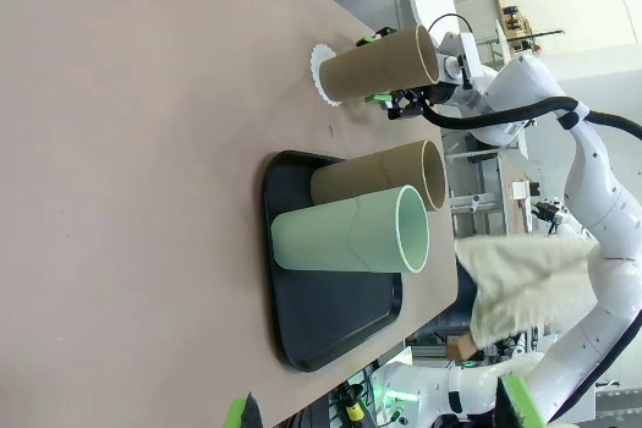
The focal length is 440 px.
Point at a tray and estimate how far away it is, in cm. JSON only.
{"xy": [327, 312], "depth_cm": 57.2}
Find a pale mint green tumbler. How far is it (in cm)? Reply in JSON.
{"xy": [376, 232], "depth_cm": 40.7}
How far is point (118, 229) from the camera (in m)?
0.31
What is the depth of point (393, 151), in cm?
51.1
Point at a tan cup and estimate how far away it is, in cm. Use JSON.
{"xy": [413, 163], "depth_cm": 48.5}
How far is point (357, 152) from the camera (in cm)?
69.4
